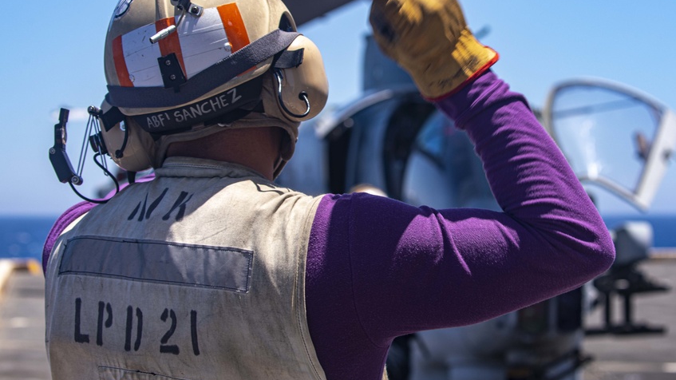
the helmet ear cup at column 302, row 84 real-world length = 10 centimetres
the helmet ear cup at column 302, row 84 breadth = 7 centimetres
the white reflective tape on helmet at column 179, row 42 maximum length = 16 centimetres
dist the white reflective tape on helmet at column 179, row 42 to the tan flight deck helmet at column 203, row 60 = 3 centimetres
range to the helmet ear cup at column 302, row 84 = 132 centimetres
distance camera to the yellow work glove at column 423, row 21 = 123 centimetres
